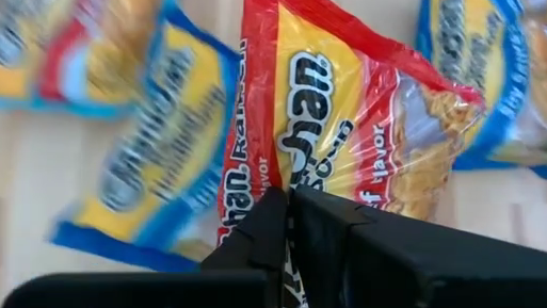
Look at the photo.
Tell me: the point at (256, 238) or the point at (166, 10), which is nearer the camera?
point at (256, 238)
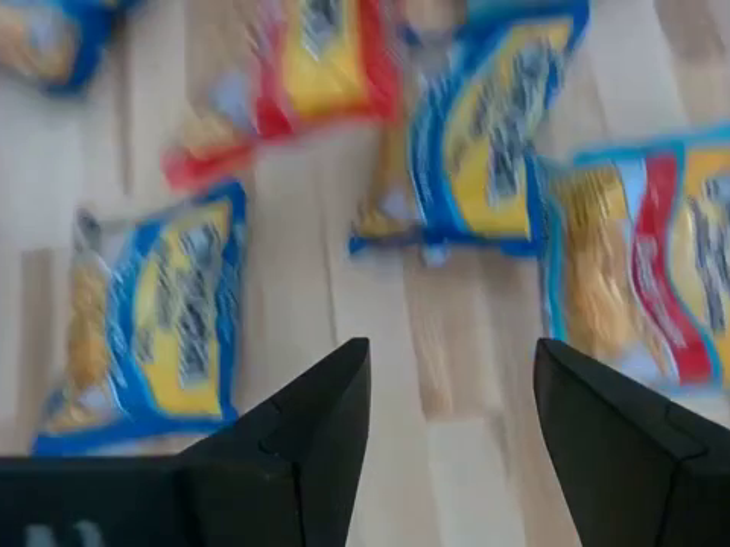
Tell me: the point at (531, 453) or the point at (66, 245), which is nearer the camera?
point at (531, 453)
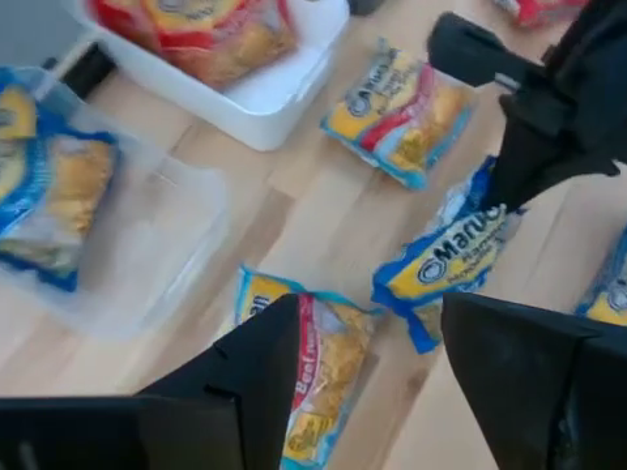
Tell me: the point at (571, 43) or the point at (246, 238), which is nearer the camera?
point at (571, 43)
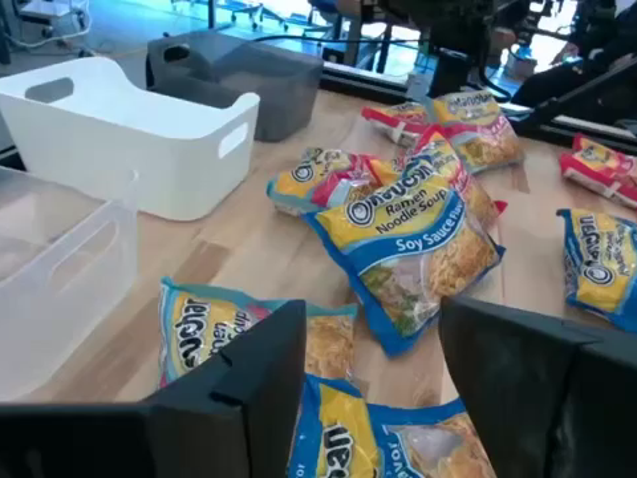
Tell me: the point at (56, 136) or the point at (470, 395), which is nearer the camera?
point at (470, 395)
